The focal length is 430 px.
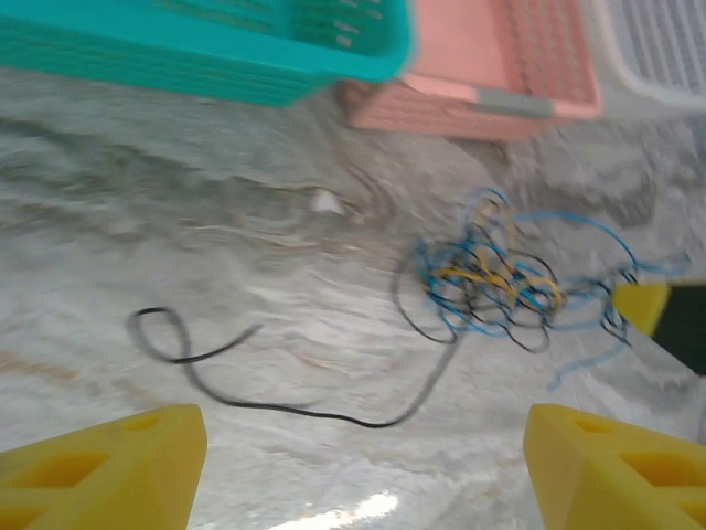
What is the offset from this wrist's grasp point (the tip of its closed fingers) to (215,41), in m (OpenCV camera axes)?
(-0.062, -0.130, 0.089)

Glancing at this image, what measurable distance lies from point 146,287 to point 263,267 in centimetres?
7.0

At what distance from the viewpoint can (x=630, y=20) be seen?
538 millimetres

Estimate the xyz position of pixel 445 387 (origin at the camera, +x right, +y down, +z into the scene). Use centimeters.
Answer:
(6.6, 9.3, 33.2)

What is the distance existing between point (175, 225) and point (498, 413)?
281 millimetres

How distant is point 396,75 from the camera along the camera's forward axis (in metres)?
0.226

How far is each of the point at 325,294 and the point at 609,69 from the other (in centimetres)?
28.8

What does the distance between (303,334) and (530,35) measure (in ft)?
1.132

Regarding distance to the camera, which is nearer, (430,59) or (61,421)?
(61,421)

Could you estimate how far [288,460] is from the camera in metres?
0.267

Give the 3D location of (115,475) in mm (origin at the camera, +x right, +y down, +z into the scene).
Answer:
(-36, 31, 64)

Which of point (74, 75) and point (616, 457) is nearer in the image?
point (616, 457)

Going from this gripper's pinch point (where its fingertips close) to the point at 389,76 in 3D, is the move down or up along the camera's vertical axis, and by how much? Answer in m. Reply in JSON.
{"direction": "up", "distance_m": 0.133}

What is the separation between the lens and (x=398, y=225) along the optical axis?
13.34 inches

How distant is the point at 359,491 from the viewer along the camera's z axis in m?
0.284

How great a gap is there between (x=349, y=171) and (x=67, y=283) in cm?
19.5

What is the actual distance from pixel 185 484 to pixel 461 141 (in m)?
0.361

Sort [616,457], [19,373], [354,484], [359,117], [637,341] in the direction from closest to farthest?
[616,457] < [19,373] < [354,484] < [359,117] < [637,341]

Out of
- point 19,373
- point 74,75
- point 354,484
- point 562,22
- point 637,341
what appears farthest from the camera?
point 637,341

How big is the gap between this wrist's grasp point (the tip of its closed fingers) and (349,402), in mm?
208

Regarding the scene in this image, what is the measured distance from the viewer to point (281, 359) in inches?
10.90

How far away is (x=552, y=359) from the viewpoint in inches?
15.39

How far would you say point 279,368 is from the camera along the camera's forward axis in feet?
0.904

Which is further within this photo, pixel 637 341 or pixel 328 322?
pixel 637 341

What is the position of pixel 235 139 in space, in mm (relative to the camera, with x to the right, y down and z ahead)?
(-82, -84, 289)

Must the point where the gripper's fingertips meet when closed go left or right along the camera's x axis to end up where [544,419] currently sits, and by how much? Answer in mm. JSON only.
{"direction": "right", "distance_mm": 36}

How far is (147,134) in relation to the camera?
0.263m
